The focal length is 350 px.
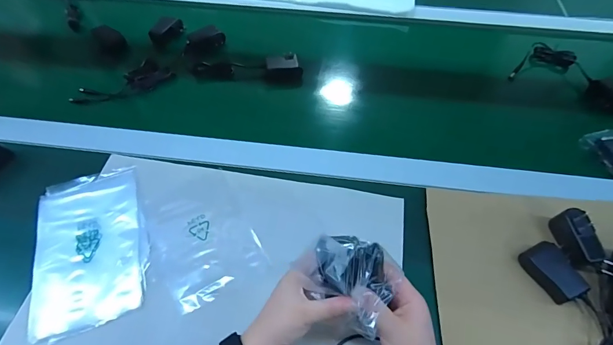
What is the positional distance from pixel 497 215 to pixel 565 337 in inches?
6.45

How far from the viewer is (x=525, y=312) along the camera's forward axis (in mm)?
438

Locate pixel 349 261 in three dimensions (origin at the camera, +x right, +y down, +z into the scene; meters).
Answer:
(0.041, 0.086, 0.339)

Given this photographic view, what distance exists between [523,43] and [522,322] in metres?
0.532

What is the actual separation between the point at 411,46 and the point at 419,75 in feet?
0.228

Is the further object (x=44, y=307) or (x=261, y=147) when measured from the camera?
(x=261, y=147)

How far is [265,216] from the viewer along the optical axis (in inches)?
20.70

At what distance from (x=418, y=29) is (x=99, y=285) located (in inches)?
30.56

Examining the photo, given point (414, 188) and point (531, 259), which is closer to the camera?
point (531, 259)

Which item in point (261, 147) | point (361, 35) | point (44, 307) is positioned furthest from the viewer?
point (361, 35)

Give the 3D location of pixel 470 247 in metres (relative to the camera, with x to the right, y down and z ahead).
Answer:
(0.228, 0.104, 0.490)

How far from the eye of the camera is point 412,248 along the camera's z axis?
49.0cm

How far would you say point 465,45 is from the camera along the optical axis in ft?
2.454

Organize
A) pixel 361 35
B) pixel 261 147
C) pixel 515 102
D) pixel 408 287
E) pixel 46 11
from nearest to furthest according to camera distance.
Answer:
pixel 408 287
pixel 261 147
pixel 515 102
pixel 361 35
pixel 46 11

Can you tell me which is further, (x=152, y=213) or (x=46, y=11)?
(x=46, y=11)

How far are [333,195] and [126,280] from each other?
31.0 cm

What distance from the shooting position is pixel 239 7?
0.846 metres

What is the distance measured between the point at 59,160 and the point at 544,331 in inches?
29.30

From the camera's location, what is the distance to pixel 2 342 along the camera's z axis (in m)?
0.424

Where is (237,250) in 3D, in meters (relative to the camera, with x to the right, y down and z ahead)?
(-0.097, 0.109, 0.493)

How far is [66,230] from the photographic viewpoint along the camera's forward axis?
1.639 feet

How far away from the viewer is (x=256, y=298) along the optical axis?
459 millimetres

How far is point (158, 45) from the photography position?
76.1cm
